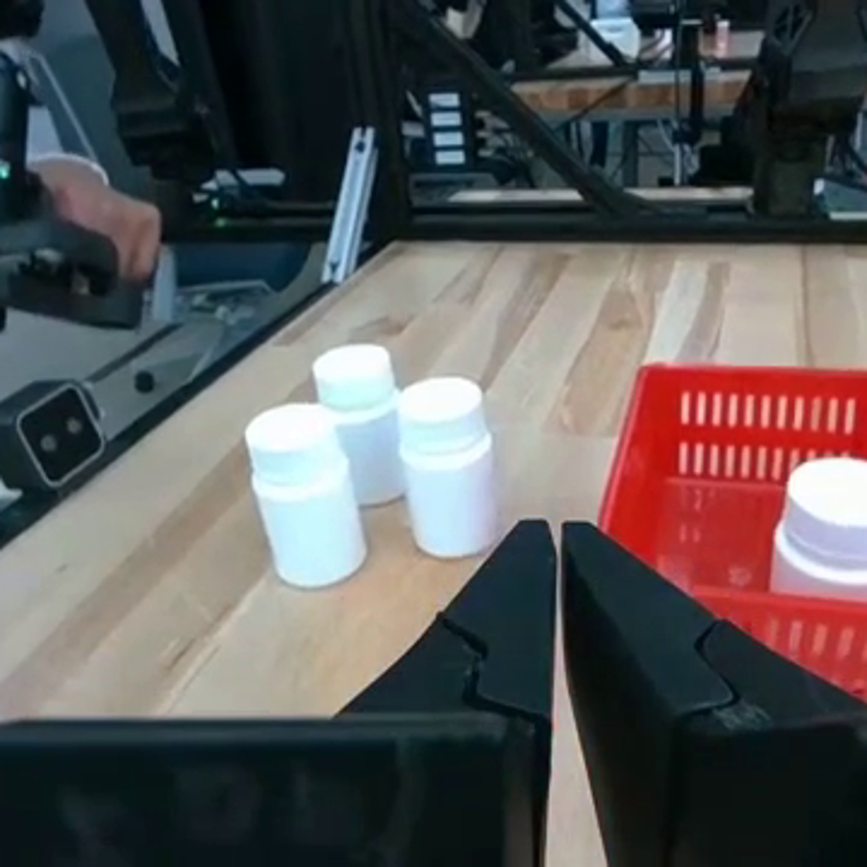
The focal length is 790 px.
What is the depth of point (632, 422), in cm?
31.9
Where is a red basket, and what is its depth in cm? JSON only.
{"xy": [728, 425], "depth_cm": 35.7}
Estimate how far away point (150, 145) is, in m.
0.784
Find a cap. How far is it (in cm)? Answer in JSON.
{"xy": [352, 369], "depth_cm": 35.7}
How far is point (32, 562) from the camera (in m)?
0.367
